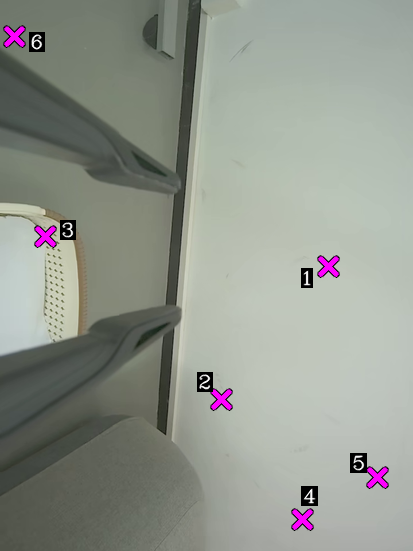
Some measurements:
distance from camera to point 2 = 78.8 centimetres
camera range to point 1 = 58.4 centimetres
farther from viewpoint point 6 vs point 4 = point 4
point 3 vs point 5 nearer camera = point 3
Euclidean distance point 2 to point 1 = 45.5 centimetres
